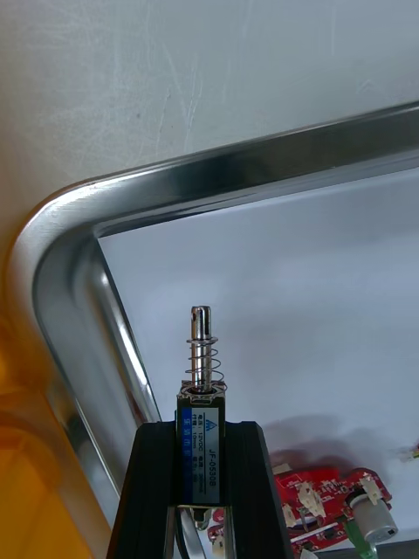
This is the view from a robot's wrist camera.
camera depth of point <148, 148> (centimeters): 12.0
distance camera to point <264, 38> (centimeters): 10.9
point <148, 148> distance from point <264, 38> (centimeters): 5.1
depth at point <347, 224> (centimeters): 12.8
